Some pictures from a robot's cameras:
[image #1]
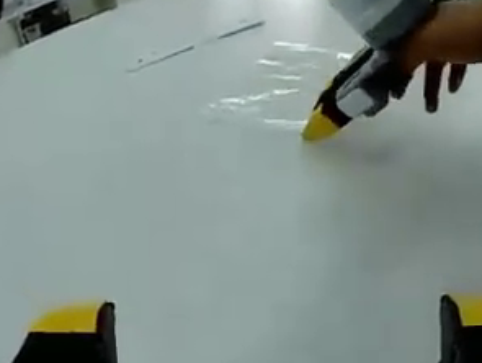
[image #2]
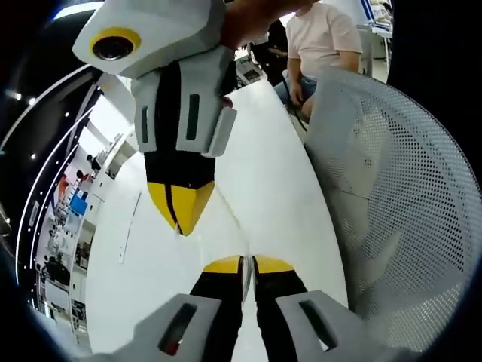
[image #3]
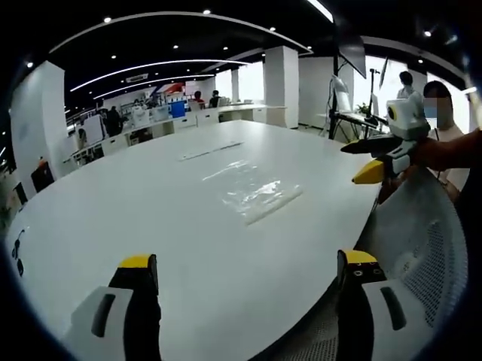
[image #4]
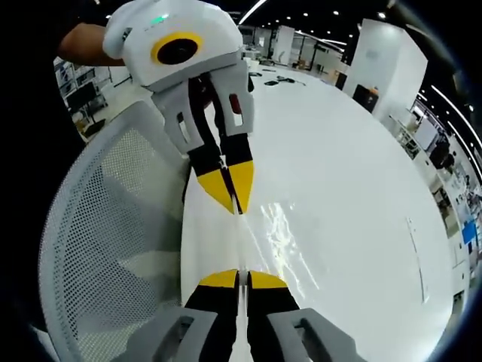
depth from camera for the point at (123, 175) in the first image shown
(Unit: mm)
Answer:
358
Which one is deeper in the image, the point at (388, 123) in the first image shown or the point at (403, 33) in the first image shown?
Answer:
point at (388, 123) in the first image shown
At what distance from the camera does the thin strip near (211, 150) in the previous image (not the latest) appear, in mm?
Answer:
657
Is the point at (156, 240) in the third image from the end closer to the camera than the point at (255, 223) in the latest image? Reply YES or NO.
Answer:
NO
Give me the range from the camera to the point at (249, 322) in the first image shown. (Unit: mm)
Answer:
222
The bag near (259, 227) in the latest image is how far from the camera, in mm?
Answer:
247
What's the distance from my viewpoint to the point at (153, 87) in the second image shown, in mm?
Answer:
87
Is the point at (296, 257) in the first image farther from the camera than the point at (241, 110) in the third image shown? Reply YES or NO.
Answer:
NO
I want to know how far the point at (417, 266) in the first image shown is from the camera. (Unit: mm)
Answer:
229
